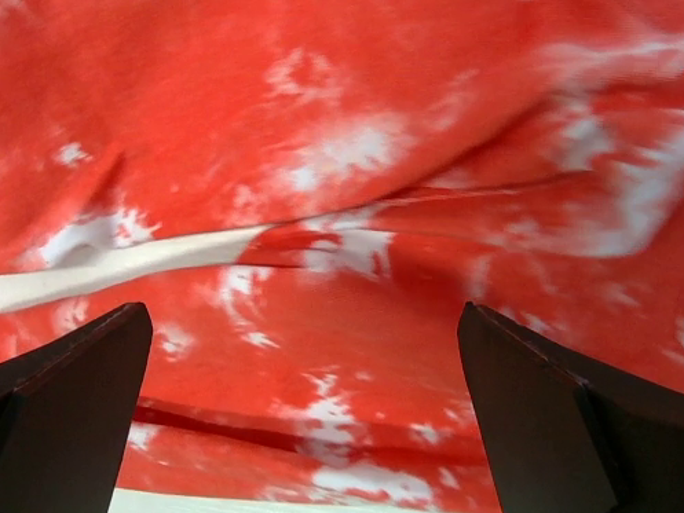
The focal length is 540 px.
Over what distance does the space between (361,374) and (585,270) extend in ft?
0.37

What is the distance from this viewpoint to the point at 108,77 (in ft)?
0.89

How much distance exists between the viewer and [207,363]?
11.22 inches

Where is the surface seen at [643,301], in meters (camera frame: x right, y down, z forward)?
(0.129, 0.019, 0.242)

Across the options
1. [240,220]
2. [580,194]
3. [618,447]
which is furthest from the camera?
[240,220]

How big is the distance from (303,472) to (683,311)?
19.6cm

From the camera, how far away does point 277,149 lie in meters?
0.26

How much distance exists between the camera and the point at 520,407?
10.9 centimetres

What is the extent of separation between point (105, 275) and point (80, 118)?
0.288 ft

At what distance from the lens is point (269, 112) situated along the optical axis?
25.7 cm

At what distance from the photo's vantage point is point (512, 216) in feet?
0.80

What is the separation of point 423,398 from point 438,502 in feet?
0.19

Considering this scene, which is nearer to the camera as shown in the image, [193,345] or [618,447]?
[618,447]

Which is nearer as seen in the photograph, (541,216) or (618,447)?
(618,447)

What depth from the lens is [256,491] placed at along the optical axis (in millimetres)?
305

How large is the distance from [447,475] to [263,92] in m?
0.21

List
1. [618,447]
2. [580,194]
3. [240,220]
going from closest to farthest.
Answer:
[618,447], [580,194], [240,220]

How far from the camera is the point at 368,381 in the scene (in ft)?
0.89

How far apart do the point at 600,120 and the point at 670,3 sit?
5.2cm

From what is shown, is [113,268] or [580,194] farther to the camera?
[113,268]

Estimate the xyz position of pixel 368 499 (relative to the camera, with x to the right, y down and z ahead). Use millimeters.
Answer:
(13, 129, 292)

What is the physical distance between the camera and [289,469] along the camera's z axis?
293mm

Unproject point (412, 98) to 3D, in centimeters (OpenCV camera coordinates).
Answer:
(3.1, -7.0, 24.2)
